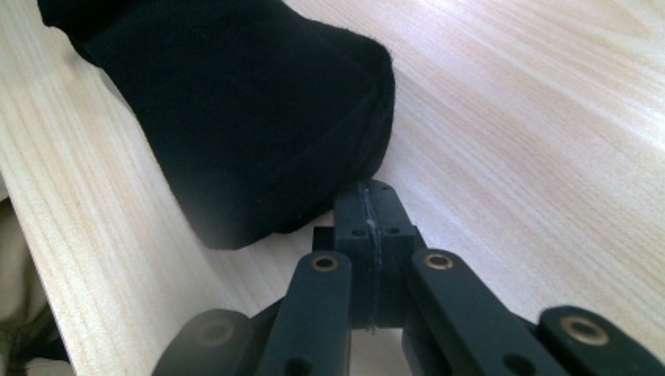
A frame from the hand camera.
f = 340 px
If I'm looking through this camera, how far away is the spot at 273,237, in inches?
4.1
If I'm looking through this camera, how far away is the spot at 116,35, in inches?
6.0
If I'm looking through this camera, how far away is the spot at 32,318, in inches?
10.2
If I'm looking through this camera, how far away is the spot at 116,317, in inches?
4.2
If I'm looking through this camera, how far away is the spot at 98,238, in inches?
4.7
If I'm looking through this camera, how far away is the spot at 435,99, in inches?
5.2
